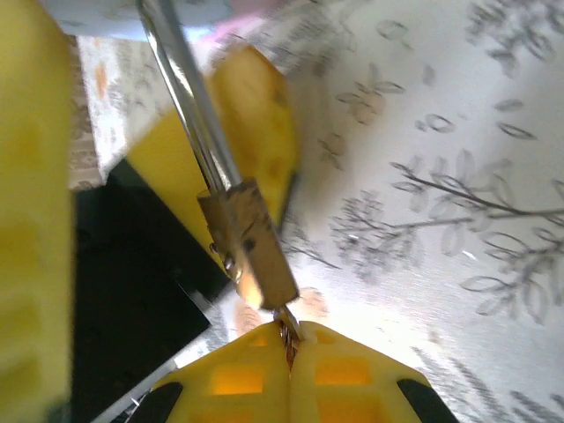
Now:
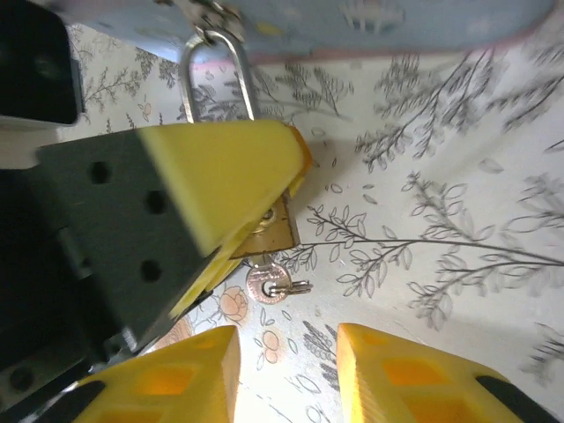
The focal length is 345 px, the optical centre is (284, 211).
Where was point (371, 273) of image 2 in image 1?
[537, 277]
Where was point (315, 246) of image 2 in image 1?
[413, 228]
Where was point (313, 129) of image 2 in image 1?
[381, 27]
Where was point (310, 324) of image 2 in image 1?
[423, 353]
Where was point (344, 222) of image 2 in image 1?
[464, 184]
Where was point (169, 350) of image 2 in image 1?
on the gripper
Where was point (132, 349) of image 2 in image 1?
moved
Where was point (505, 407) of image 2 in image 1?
on the gripper
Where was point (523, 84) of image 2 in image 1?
out of view
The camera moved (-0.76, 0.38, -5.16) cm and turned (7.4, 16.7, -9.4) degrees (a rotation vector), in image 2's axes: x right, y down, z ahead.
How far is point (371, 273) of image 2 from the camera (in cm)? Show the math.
Match in image 1: (537, 277)
Lens distortion: small
Corrected for the turn = (537, 277) rotated by (-7.4, -16.7, 9.4) degrees = (398, 340)
Parallax in y = 340 − 273 = 67 px
Pixels from centre = 340 − 211 = 129 px
Depth = (focal length × move down − pixels from centre × move ahead) ÷ parallax = (345 × 0.38 − 129 × (-5.16)) ÷ 67 = (131.1 − (-665.64)) ÷ 67 = 796.74 ÷ 67 = 11.9 cm
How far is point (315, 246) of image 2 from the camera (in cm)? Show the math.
Match in image 1: (413, 228)
Lens distortion: small
Corrected for the turn = (413, 228) rotated by (-7.4, -16.7, 9.4) degrees = (301, 283)
Parallax in y = 283 − 246 = 37 px
Pixels from centre = 283 − 211 = 72 px
Depth = (focal length × move down − pixels from centre × move ahead) ÷ parallax = (345 × 0.38 − 72 × (-5.16)) ÷ 37 = (131.1 − (-371.52)) ÷ 37 = 502.62 ÷ 37 = 13.6 cm
